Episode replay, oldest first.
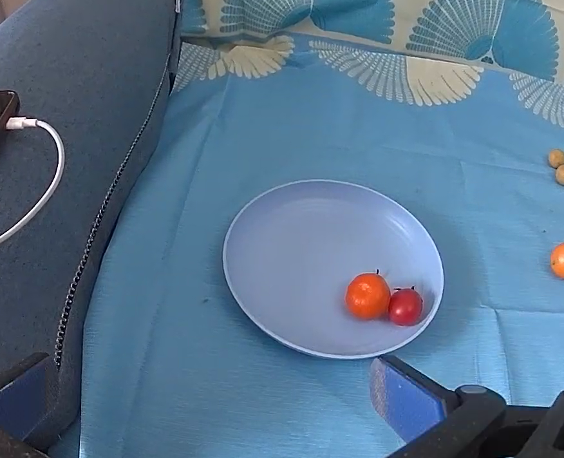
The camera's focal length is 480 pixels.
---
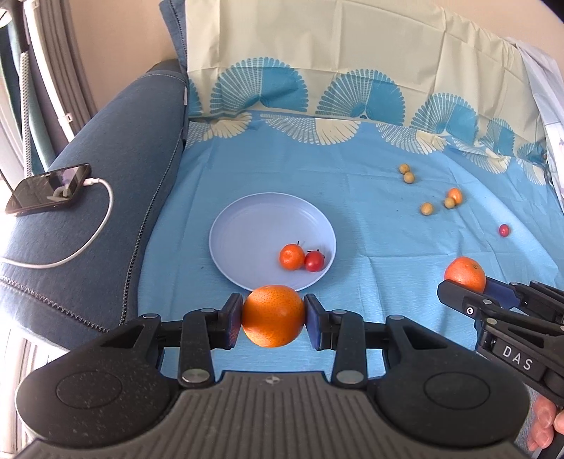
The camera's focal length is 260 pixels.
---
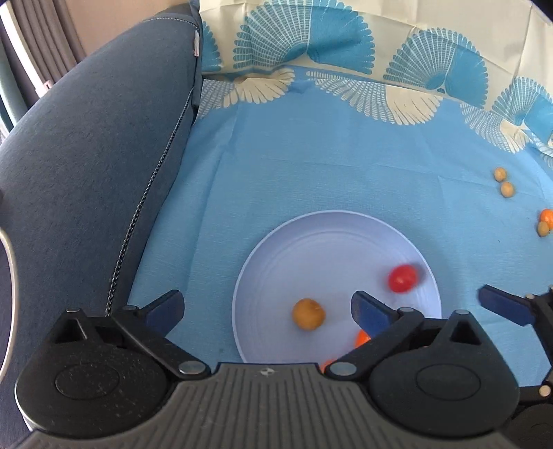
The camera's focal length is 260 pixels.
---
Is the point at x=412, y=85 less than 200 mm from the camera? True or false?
false
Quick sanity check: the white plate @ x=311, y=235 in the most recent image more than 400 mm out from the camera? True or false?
false
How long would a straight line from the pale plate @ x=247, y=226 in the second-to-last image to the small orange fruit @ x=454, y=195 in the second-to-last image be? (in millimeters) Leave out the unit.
470
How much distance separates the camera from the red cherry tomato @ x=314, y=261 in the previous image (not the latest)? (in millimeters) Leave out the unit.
377
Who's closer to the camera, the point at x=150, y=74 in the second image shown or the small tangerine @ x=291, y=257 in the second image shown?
small tangerine @ x=291, y=257 in the second image shown
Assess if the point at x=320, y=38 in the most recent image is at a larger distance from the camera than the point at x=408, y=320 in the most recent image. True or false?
true
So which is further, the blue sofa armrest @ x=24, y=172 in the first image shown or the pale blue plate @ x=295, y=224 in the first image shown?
pale blue plate
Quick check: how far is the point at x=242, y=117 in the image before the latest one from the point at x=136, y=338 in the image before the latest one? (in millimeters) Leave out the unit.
664
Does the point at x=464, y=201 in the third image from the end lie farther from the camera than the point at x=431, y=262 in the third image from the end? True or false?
true
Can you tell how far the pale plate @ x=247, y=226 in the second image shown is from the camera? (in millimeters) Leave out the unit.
434
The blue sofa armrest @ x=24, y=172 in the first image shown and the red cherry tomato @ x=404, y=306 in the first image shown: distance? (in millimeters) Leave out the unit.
311
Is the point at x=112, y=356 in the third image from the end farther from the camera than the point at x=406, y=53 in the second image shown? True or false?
false
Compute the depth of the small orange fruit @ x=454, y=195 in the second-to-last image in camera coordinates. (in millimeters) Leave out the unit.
495
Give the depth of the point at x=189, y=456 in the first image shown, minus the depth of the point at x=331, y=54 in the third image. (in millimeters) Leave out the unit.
-67
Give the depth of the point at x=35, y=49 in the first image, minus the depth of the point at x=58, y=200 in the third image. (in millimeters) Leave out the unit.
237
